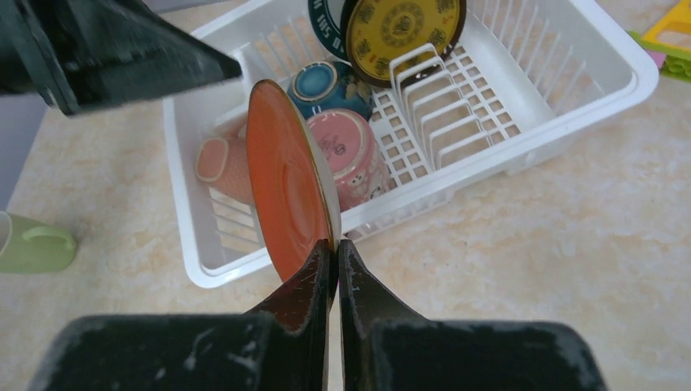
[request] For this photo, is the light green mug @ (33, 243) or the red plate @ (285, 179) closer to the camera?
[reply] red plate
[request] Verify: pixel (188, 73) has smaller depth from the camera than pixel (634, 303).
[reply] yep
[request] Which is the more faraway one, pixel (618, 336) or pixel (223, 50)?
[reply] pixel (223, 50)
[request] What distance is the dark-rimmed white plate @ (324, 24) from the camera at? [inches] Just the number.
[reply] 16.7
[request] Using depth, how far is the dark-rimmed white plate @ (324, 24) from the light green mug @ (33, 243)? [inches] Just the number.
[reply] 19.6
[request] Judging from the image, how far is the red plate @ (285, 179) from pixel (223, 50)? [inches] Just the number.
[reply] 13.2
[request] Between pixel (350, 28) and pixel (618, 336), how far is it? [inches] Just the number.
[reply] 16.7
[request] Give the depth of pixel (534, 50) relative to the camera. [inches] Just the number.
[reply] 15.1
